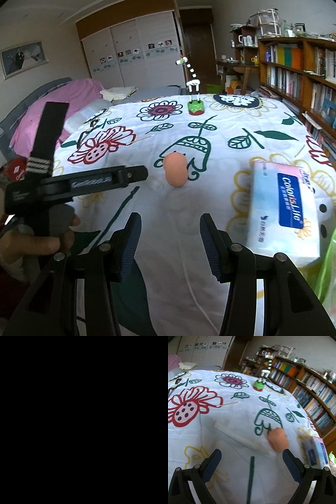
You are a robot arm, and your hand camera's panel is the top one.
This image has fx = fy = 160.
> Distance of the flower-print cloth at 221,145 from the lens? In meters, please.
0.299 m
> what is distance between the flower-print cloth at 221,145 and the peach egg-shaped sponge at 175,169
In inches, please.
4.8 in
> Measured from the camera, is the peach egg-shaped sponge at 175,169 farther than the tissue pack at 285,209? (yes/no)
yes
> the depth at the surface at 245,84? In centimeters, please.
145.2 cm
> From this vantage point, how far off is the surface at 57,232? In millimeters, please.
127 mm
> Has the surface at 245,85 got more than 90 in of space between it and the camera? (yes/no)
no
